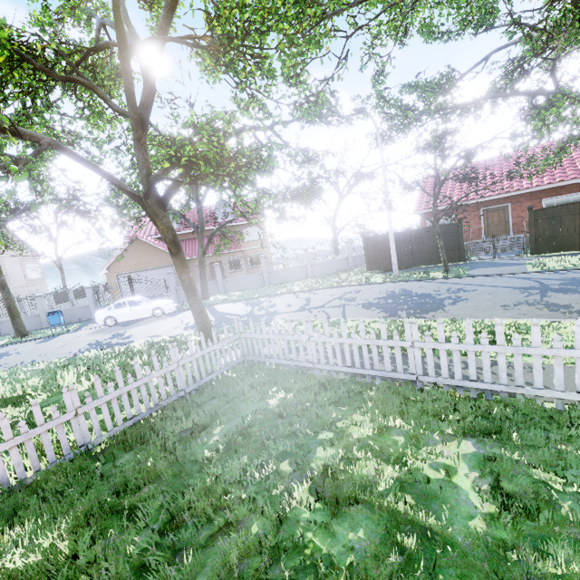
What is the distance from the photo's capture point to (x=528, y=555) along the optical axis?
2.17 meters

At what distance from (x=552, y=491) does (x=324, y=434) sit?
2.32 metres

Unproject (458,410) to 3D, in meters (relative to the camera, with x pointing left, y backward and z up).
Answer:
(-2.38, -4.10, -1.70)

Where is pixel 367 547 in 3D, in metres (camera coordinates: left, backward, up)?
(-0.64, -2.40, -2.14)

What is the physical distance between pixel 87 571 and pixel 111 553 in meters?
0.19

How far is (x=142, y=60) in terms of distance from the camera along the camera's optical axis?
8.23 meters

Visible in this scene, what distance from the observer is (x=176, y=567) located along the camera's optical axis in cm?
251

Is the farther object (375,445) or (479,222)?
(479,222)

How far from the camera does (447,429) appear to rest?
3.64 metres

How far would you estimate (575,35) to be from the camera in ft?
33.7

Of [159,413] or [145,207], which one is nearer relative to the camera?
[159,413]

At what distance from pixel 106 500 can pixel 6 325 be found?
25.7 meters

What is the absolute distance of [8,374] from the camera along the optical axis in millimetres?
9602

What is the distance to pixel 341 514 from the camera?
9.04ft

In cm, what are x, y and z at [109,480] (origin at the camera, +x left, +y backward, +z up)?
(228, -366, -241)

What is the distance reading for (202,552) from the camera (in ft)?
8.56

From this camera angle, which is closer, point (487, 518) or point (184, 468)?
point (487, 518)

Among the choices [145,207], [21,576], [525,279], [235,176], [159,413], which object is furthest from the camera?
[525,279]

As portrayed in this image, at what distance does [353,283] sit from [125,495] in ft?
49.9

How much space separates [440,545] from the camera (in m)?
2.32

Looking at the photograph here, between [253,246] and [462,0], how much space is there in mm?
27632

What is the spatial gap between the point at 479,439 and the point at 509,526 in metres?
1.19

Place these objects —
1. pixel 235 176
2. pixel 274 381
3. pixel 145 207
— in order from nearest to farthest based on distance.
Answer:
pixel 274 381 < pixel 235 176 < pixel 145 207
